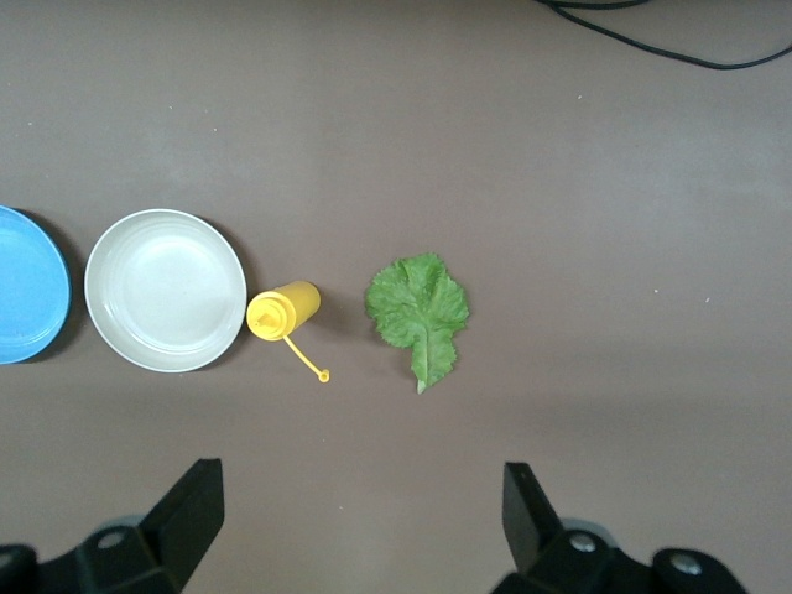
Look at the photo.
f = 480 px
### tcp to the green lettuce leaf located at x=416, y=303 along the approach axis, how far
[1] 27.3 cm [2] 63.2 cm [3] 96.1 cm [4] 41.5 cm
4

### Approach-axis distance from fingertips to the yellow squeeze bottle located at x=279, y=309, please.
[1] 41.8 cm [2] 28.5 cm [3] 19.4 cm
2

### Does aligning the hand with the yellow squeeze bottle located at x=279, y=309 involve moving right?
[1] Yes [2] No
2

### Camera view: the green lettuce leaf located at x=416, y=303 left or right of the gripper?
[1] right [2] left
1

